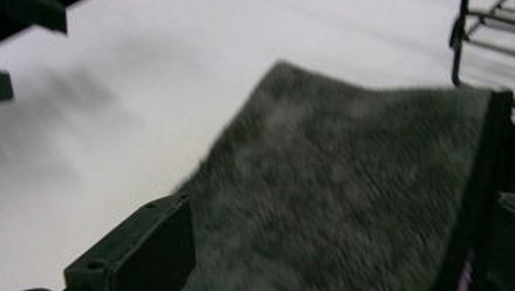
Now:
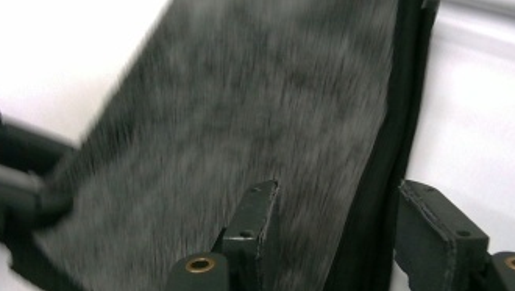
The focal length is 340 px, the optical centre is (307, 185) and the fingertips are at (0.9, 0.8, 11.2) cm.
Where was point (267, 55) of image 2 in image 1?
[333, 174]
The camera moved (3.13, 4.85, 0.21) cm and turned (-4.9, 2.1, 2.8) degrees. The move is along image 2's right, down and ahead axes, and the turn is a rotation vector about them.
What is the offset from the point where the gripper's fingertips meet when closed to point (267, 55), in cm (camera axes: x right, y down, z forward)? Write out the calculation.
In image 1: (333, 174)
Lens distortion: small
Corrected for the turn = (333, 174) rotated by (4.9, -2.1, -2.8) degrees = (319, 144)
Shift in y = 144 - 55 = 89 px
Pixels from centre = 144 - 185 = -41 px
Depth = (focal length · move down - pixels from centre · move ahead) / shift = (340 · 4.85 - (-41) · 0.21) / 89 = (1649 - (-8.61)) / 89 = 1657.61 / 89 = 18.6 cm
Right of the camera = (x - centre x) · depth / focal length = (267 - 307) · 18.6 / 340 = -2.2 cm
Down from the camera = (y - centre y) · depth / focal length = (55 - 185) · 18.6 / 340 = -7.1 cm
From the fingertips = (right, down, depth) - fingertips = (-2.2, -7.1, 18.6) - (0.9, 0.8, 11.2) = (-3.1, -7.9, 7.4) cm
Between the fingers? no
